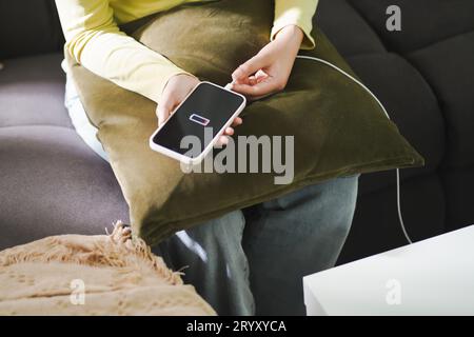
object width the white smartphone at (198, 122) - 0.07 meters
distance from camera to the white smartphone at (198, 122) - 1.30 meters
